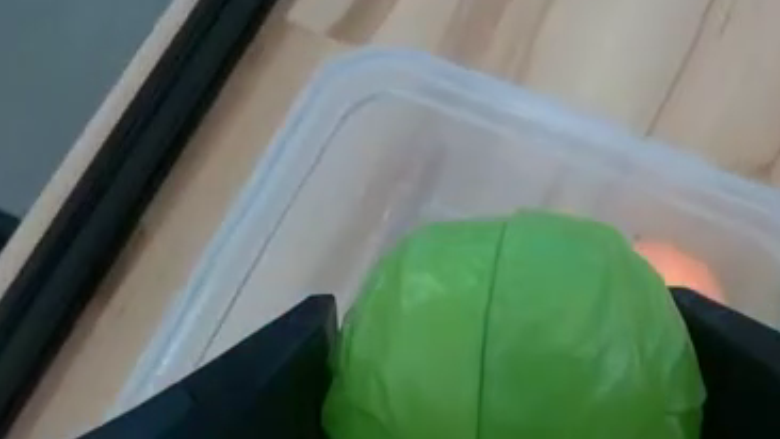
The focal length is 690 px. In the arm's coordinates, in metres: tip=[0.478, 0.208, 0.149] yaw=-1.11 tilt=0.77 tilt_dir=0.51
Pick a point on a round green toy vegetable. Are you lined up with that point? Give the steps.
Round green toy vegetable: at (514, 388)
Spot straight below the gripper: (496, 323)
Offset right in the picture ≈ 0.000 m
Offset up in the picture ≈ -0.016 m
Picture right, in the arm's axes = (cos(yaw), sin(yaw)) = (cos(-1.11), sin(-1.11)) = (0.445, -0.896)
Picture up, in the arm's axes = (-sin(yaw), cos(yaw)) = (0.896, 0.445)
Move = offset right * picture right + offset up * picture up = 0.000 * (0.445, -0.896) + (-0.016) * (0.896, 0.445) = (-0.014, -0.007) m
Goal = tip + move = (0.478, 0.208) + (-0.014, -0.007) = (0.464, 0.201) m
Distance to move = sqrt((-0.014)^2 + (-0.007)^2) = 0.016 m
Lined up (within 0.02 m)? 0.016 < 0.02, so yes
